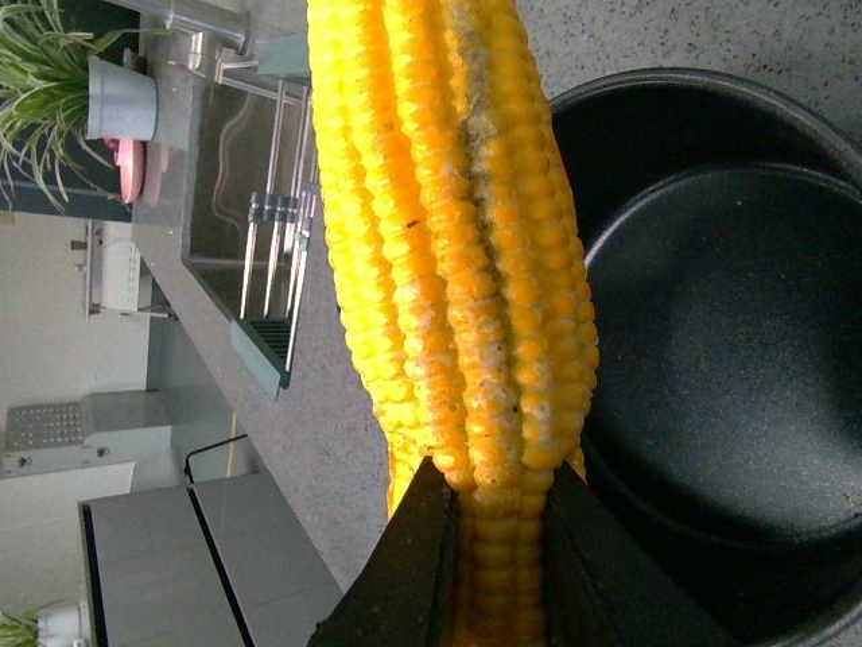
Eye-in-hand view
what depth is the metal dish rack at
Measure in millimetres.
approximately 607 mm
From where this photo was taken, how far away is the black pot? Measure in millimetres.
approximately 205 mm
